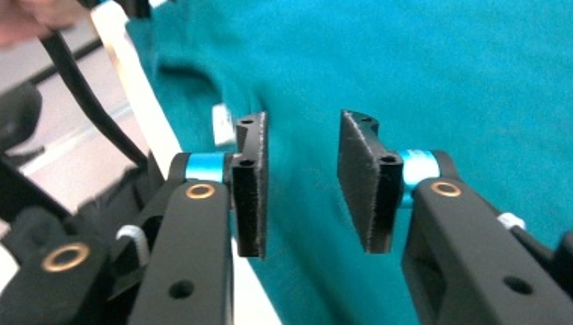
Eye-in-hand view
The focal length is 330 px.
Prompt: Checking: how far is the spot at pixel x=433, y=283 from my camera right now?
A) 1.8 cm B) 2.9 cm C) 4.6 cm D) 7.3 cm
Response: D)

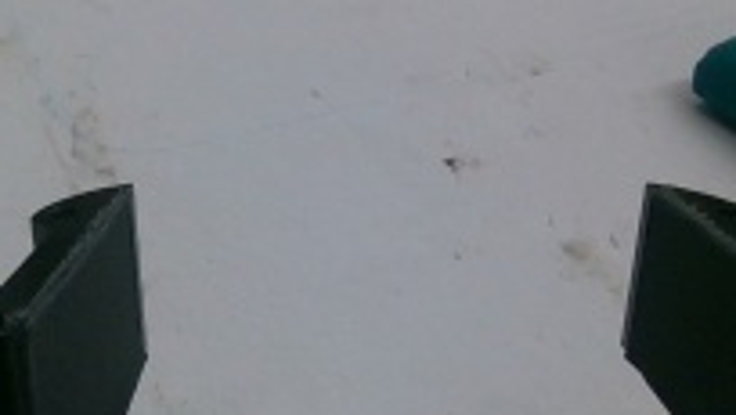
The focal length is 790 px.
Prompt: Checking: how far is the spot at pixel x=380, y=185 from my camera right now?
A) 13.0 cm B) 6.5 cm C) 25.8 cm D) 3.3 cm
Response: C)

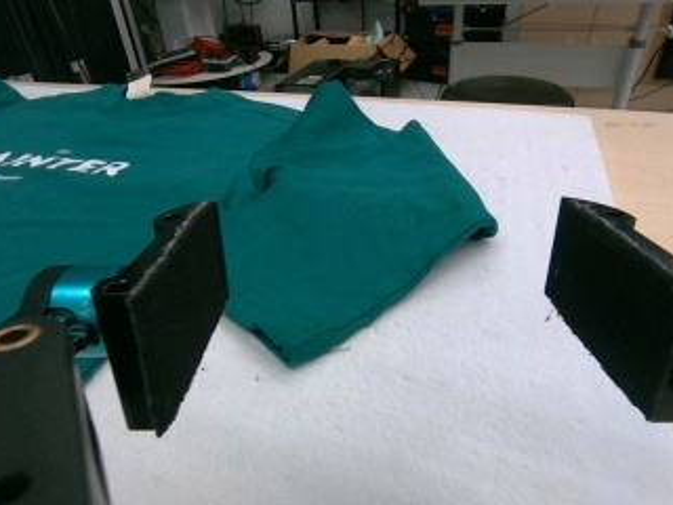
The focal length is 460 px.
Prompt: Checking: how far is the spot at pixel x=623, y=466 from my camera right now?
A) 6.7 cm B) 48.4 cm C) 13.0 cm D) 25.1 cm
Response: C)

